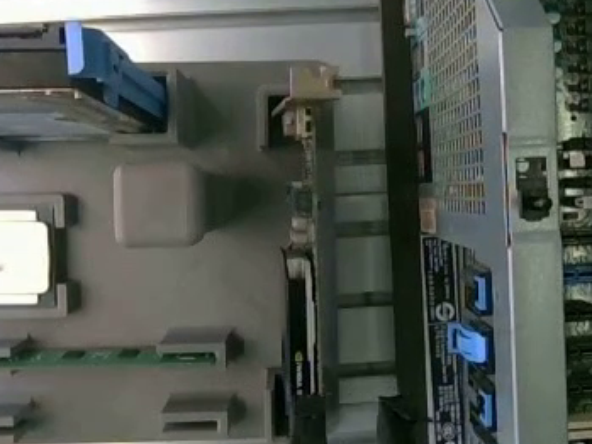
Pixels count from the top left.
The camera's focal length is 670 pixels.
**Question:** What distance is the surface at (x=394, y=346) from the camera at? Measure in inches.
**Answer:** 14.9 in

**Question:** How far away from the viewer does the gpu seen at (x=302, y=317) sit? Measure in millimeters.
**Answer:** 294 mm

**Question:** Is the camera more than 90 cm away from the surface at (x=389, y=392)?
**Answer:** No

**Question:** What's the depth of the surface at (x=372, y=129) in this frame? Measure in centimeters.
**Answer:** 37.2 cm

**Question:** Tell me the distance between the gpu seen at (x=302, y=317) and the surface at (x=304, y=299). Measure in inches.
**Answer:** 0.3 in

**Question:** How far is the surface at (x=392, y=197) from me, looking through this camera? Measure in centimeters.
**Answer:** 35.7 cm

